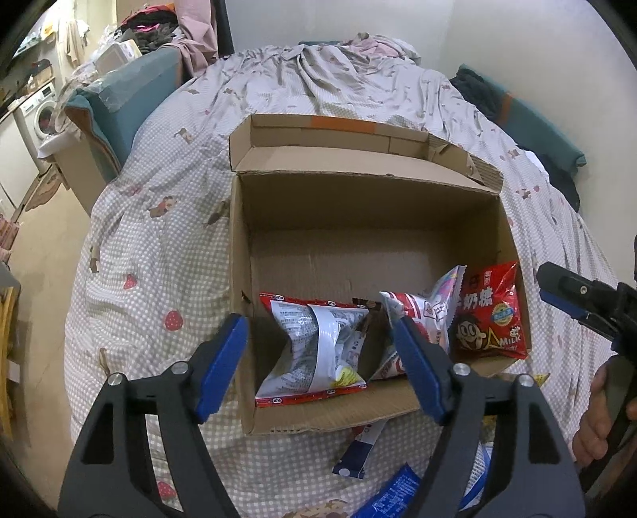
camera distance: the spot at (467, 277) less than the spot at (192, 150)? Yes
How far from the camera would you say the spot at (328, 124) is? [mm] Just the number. 318
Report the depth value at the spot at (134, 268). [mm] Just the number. 248
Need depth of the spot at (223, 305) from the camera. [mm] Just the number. 231
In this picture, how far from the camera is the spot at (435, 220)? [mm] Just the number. 280
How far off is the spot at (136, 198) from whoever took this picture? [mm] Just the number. 300
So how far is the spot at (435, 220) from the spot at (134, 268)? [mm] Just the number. 386
